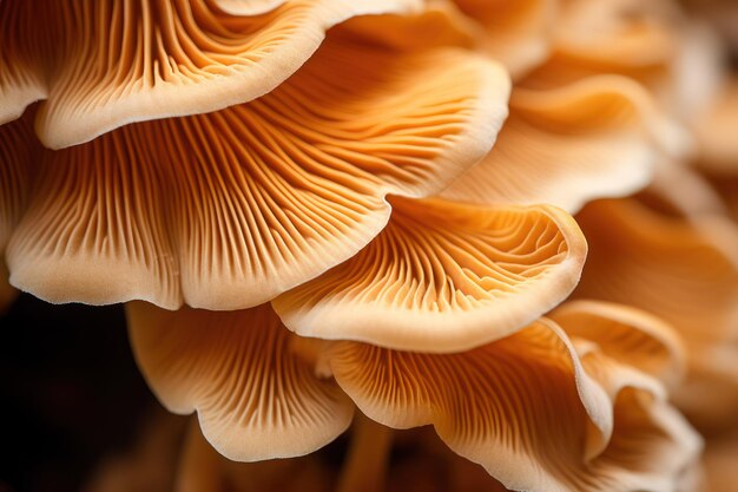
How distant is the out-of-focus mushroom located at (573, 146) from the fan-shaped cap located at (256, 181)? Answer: About 63mm.
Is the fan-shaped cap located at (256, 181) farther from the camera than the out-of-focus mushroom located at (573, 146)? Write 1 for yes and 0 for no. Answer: 0
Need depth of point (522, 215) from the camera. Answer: The camera is 188mm from point (522, 215).
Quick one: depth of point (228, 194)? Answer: Maybe 185mm.
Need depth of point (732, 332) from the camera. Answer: It's about 240mm away.
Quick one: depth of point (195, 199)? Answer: Close to 185mm.
